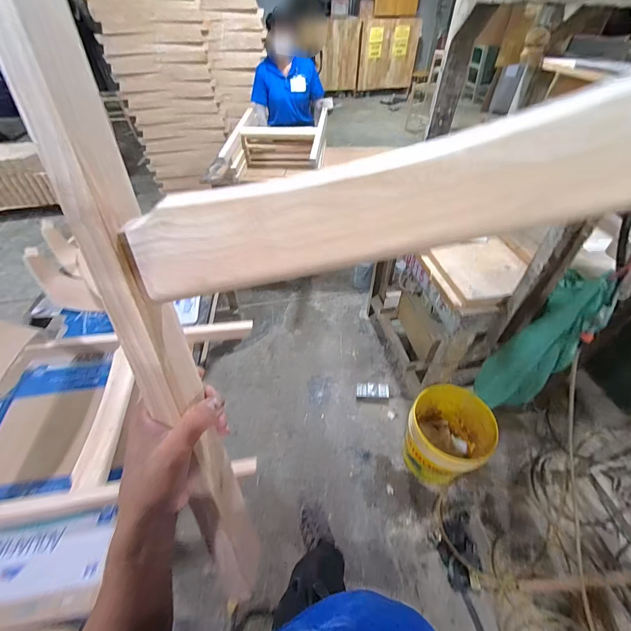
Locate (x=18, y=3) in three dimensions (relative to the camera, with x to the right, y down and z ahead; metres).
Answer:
(-0.204, -0.215, 0.213)

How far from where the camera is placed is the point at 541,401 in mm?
1646

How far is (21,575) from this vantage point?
0.636 metres

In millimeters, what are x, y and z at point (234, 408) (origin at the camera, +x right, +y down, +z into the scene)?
(-431, 490, 1634)

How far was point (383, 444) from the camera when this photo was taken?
1.545 metres

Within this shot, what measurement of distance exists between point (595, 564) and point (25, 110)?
1.934 metres

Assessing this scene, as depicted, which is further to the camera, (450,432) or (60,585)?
(450,432)

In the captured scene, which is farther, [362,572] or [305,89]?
[305,89]

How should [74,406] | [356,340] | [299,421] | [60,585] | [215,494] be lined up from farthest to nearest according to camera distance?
[356,340] > [299,421] > [74,406] > [60,585] > [215,494]

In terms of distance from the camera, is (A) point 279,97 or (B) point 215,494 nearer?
(B) point 215,494

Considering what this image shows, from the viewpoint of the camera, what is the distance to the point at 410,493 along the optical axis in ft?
4.561

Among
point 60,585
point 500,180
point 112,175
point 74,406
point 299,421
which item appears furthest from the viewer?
point 299,421

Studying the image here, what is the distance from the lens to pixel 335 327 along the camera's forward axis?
2.085m

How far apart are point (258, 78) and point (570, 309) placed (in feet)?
7.565

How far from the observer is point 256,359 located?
74.27 inches

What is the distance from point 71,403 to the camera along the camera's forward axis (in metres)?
0.898

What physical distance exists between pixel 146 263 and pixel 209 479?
22.6 cm

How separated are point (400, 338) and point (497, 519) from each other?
930 mm

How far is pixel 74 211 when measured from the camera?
0.242 metres

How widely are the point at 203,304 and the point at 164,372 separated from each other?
3.187 feet

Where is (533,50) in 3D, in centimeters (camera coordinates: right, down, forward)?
(60.6, -73.8, 85.9)

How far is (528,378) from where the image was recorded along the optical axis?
1180mm

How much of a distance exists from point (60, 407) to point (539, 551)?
5.906 feet
